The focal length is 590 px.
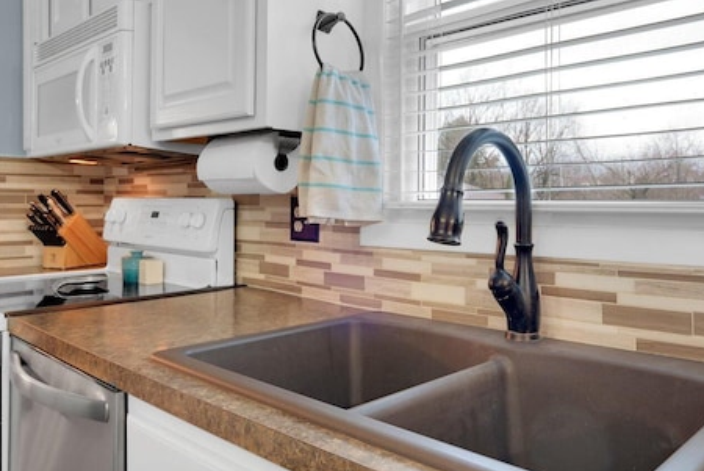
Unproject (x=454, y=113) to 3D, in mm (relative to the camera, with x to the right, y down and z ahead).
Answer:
(259, -307, 1453)

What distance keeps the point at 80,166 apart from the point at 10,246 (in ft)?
1.54

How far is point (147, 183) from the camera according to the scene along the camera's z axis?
2.60 meters

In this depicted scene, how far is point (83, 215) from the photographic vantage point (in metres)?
2.93

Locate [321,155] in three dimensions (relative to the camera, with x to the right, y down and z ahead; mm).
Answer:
(-69, -186, 1371)

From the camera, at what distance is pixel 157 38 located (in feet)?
5.80

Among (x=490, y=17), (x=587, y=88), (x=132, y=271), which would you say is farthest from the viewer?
(x=132, y=271)

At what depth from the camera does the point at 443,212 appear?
926 millimetres

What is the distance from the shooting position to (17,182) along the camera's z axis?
2710mm

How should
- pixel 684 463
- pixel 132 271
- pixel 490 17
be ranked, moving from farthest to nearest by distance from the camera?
1. pixel 132 271
2. pixel 490 17
3. pixel 684 463

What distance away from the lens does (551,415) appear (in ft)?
3.35

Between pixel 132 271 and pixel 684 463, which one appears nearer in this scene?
pixel 684 463

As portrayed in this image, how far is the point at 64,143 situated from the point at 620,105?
194 cm

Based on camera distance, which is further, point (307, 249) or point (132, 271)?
point (132, 271)

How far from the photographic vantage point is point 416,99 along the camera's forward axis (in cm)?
153

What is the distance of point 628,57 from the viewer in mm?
1069

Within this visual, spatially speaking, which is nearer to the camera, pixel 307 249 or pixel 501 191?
pixel 501 191

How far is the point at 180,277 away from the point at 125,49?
76 cm

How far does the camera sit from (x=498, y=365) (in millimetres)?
1065

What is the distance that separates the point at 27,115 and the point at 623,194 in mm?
2412

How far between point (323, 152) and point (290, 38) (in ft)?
0.98

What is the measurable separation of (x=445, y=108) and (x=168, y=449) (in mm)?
938

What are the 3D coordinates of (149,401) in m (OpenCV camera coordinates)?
(-0.33, 0.27, 1.00)
